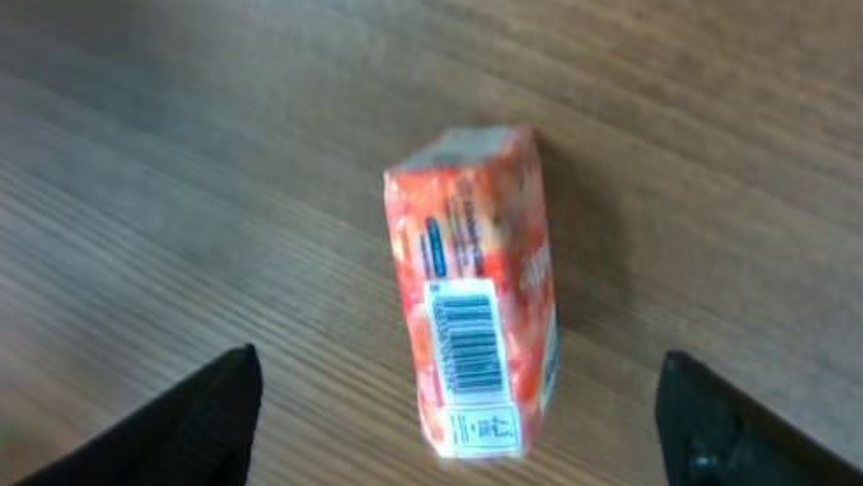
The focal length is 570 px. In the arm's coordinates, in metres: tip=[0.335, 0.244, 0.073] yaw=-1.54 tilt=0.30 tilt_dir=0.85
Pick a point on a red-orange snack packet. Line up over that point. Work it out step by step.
Red-orange snack packet: pixel (465, 195)
Where the gripper would land: (489, 295)
Gap right in the image: about -0.005 m
Gap up in the image: about 0.023 m
Image right, in the arm's axes = (cos(yaw), sin(yaw)) = (cos(-1.54), sin(-1.54)) = (0.031, -1.000)
Image up, in the arm's axes = (-sin(yaw), cos(yaw)) = (1.000, 0.031)
Move = gap right * image right + gap up * image up = -0.005 * (0.031, -1.000) + 0.023 * (1.000, 0.031) = (0.023, 0.006) m
New position = tip + move = (0.335, 0.244) + (0.023, 0.006) = (0.358, 0.250) m
Length of the move = sqrt(0.023^2 + 0.006^2) = 0.024 m
Lined up to begin with (within 0.02 m)? 0.024 >= 0.02, so no
